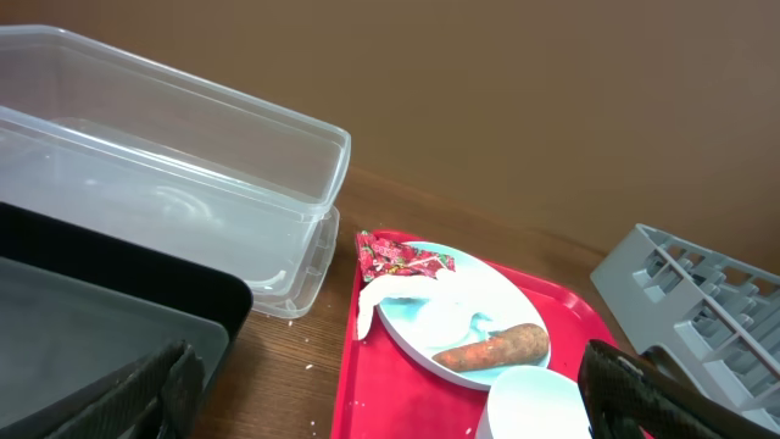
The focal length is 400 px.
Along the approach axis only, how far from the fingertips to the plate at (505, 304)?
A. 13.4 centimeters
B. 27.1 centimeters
B
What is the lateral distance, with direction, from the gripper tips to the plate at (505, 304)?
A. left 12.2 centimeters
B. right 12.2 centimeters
B
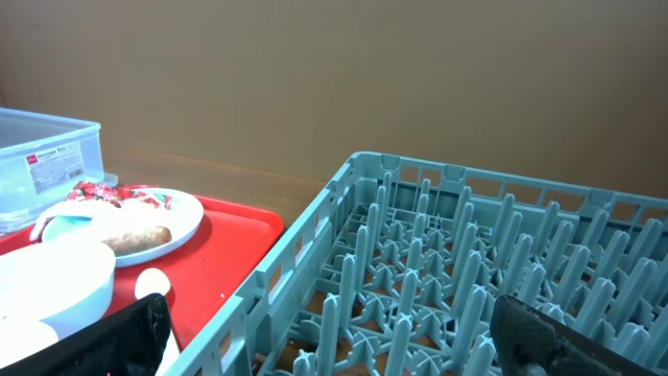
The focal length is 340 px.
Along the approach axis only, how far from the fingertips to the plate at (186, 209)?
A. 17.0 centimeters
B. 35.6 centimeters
B
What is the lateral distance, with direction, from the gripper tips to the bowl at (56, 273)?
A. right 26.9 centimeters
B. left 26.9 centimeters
B
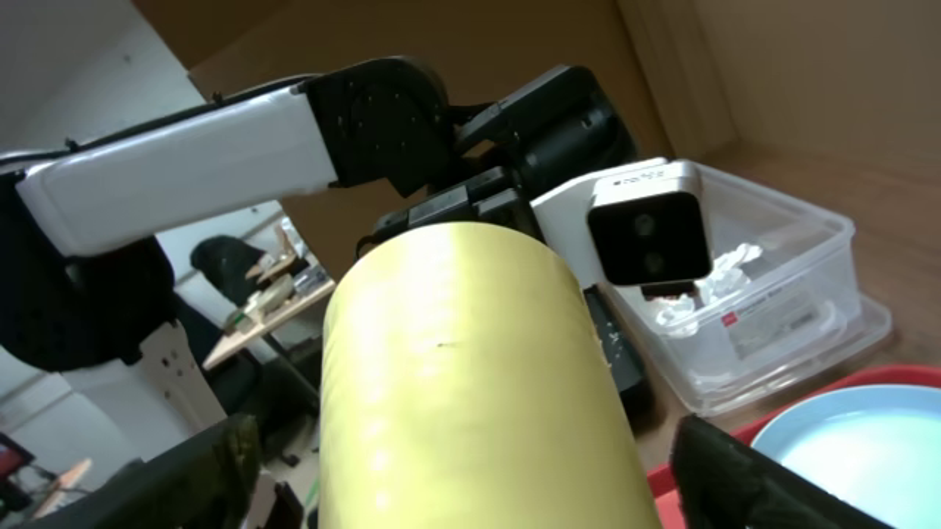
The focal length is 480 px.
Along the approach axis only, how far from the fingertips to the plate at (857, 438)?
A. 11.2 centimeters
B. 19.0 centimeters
B
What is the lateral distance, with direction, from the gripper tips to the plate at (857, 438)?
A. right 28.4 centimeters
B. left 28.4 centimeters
A
